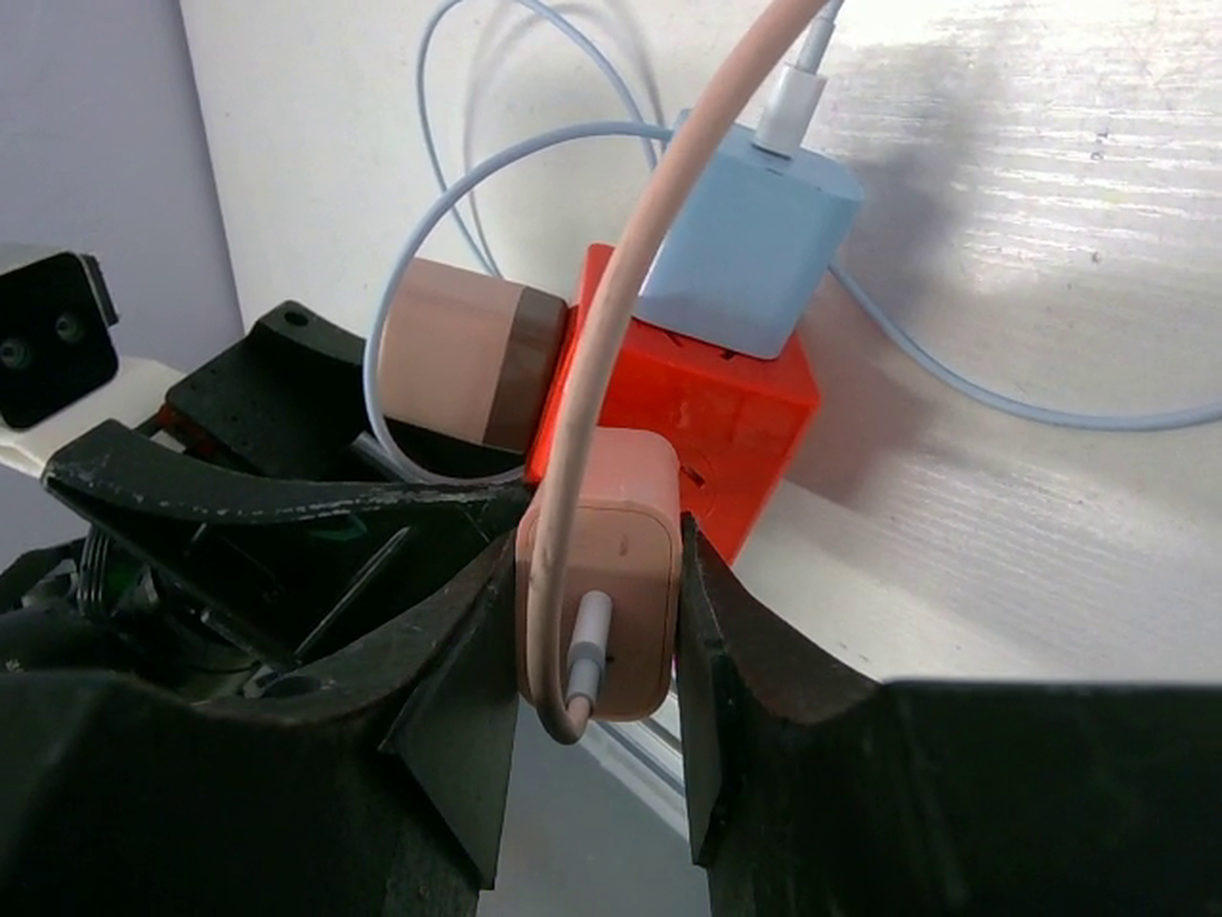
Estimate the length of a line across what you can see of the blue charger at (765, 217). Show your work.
True size: about 4.4 cm
Edge pixels: (701, 338), (802, 150)
Size in pixels = sqrt((802 - 701)^2 + (338 - 150)^2) = 213 px
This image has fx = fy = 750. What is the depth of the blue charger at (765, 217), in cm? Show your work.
Depth = focal length * true size / size in pixels = 750 * 4.4 / 213 = 15.5 cm
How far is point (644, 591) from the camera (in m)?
0.129
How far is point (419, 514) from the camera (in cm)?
18.6
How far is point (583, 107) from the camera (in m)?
0.256
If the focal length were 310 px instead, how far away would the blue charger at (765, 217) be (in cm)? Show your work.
Depth = focal length * true size / size in pixels = 310 * 4.4 / 213 = 6.4 cm
